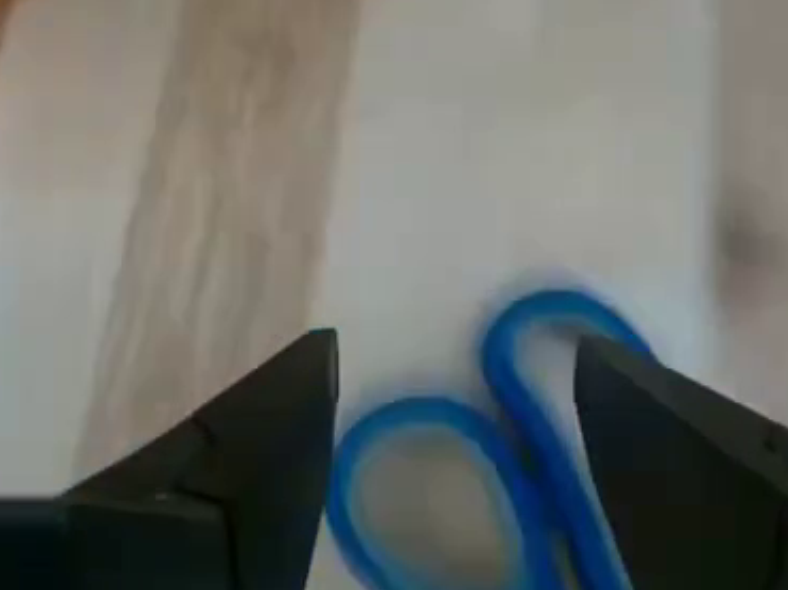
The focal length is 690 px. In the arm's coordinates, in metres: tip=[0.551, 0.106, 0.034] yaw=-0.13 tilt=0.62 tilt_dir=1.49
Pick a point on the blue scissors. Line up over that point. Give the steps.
Blue scissors: at (482, 444)
Going straight down, the gripper lands at: (450, 380)
Offset right in the image: about 0.007 m
Offset up in the image: about -0.013 m
Image right, in the arm's axes = (cos(yaw), sin(yaw)) = (cos(-0.13), sin(-0.13)) = (0.992, -0.130)
Image up, in the arm's axes = (-sin(yaw), cos(yaw)) = (0.130, 0.992)
Move = offset right * image right + offset up * image up = 0.007 * (0.992, -0.130) + (-0.013) * (0.130, 0.992) = (0.005, -0.014) m
Target = tip + move = (0.551, 0.106) + (0.005, -0.014) = (0.556, 0.092) m
Length of the move = sqrt(0.005^2 + (-0.014)^2) = 0.015 m
Lined up before the move (within 0.02 m)? 0.015 < 0.02, so yes
